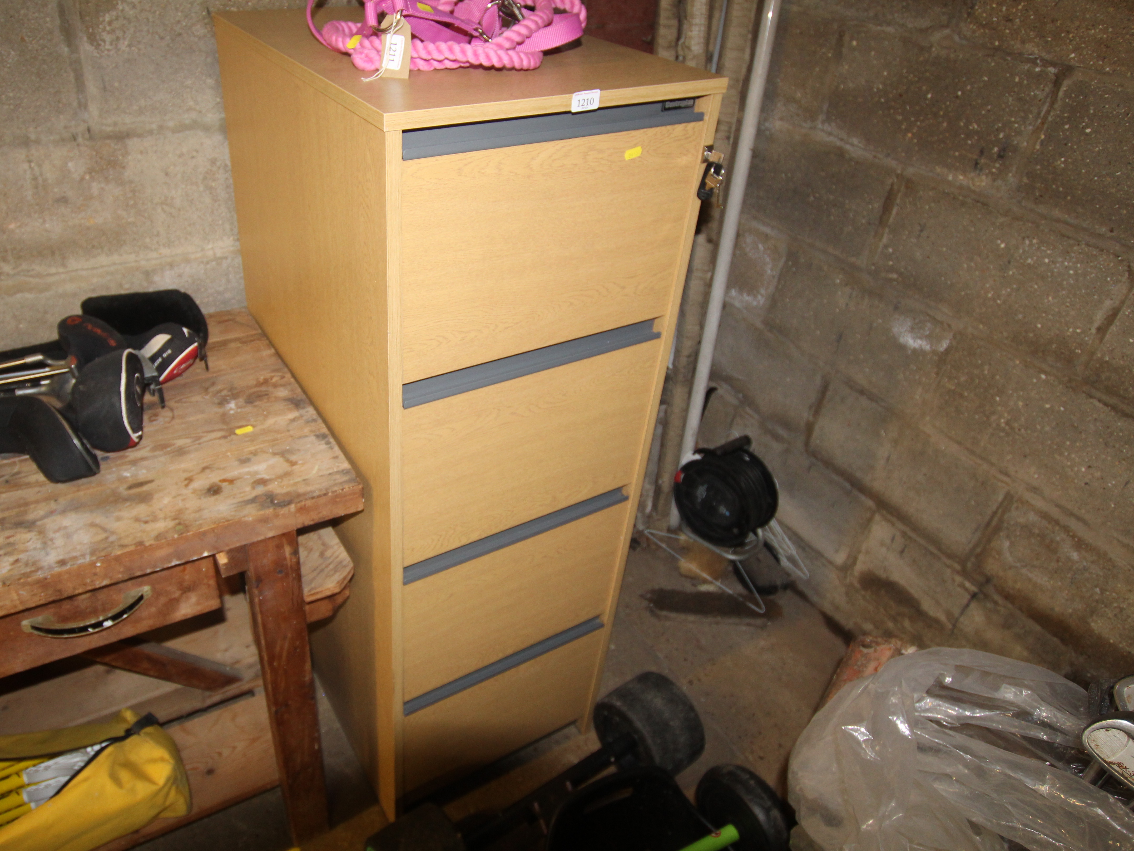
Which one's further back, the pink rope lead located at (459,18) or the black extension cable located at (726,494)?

black extension cable

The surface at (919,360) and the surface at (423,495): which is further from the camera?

surface at (919,360)

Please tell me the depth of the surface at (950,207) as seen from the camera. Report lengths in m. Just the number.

1.69

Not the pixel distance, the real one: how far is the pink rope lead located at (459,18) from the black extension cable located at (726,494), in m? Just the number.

1.32

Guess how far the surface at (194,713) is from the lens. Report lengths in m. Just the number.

1.74

